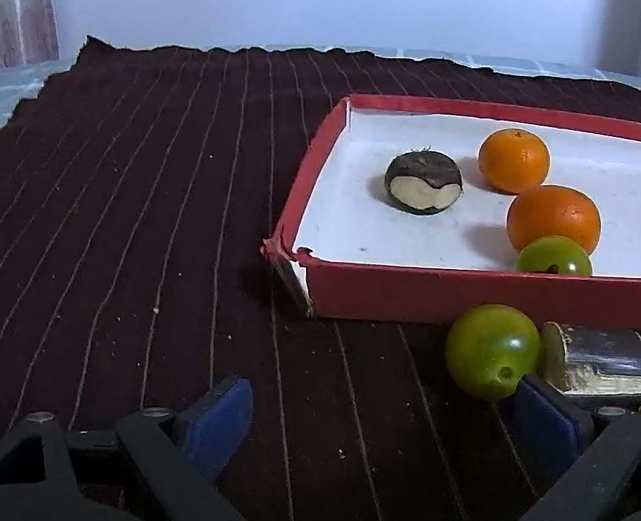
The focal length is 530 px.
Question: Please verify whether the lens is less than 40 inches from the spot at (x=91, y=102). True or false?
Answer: True

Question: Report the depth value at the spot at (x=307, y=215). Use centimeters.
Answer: 24.2

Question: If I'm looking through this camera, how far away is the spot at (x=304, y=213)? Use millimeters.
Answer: 236

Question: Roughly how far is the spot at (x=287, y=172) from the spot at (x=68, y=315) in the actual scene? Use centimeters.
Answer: 16.3

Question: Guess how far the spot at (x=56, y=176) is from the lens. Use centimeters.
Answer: 32.8

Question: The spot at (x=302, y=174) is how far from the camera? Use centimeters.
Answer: 24.7

